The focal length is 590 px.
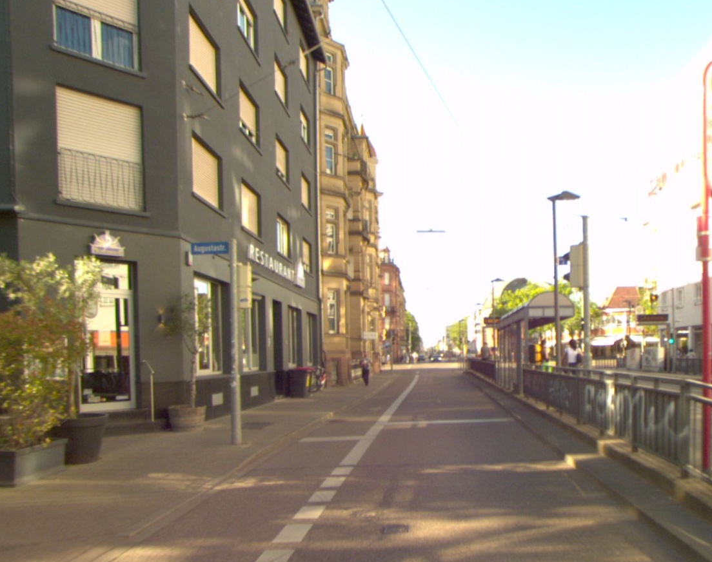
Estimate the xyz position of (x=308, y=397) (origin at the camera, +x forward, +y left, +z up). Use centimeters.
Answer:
(2122, 160, -425)

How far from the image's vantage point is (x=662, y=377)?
2599 cm

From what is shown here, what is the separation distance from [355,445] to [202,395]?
167 inches

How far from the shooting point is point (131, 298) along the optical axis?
40.4 feet

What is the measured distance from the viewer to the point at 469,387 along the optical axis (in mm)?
25269

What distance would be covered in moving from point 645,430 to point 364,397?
16429 mm

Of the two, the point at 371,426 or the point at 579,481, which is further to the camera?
the point at 371,426

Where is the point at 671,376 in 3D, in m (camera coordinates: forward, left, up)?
(25.07, -14.55, -4.33)

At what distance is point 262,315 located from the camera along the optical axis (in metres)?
18.9

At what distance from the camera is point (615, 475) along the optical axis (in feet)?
21.6

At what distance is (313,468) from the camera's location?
349 inches

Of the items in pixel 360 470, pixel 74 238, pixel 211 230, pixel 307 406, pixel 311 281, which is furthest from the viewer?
pixel 311 281

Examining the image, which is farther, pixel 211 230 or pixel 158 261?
pixel 211 230

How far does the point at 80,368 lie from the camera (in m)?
8.28

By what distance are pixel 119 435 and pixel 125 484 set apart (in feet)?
4.80

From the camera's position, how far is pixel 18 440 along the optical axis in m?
8.42

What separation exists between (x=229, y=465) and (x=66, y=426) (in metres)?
2.28

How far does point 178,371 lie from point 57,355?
16.5 ft

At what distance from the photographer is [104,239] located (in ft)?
40.7

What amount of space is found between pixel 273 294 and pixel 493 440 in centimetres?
1103

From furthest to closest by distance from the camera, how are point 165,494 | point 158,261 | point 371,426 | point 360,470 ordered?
point 371,426, point 158,261, point 360,470, point 165,494

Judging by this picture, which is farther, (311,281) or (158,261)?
(311,281)

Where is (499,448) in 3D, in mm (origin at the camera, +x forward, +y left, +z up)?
(9384, -2447, -2819)
